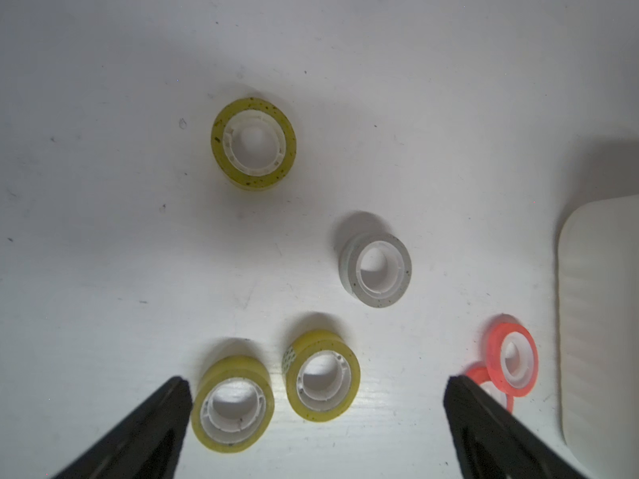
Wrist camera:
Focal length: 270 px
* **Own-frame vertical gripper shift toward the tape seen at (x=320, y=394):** Down
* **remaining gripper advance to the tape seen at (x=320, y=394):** 49 mm
